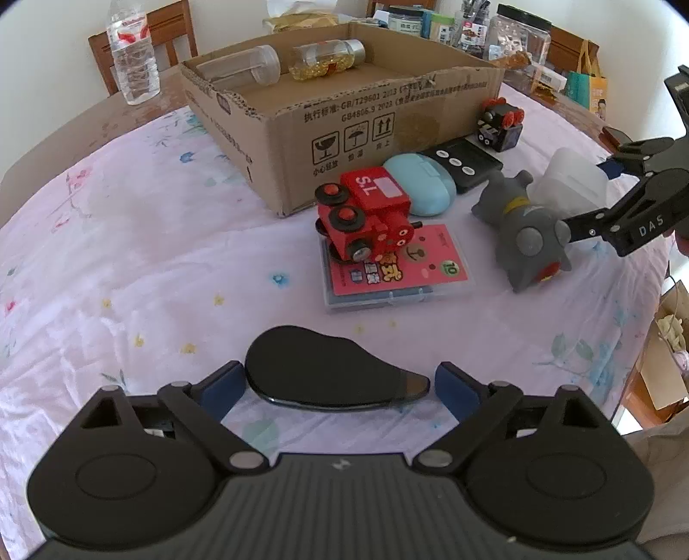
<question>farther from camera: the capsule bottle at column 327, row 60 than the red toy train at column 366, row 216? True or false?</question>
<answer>True.</answer>
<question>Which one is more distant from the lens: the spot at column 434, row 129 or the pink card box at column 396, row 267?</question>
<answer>The spot at column 434, row 129.</answer>
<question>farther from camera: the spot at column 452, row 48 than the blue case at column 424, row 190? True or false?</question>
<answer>True.</answer>
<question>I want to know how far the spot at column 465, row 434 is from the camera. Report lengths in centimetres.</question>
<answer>About 6.7 centimetres.</answer>
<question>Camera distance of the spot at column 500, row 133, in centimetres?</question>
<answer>About 24.4 centimetres.</answer>
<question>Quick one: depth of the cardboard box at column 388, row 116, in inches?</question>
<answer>About 7.6 inches.</answer>
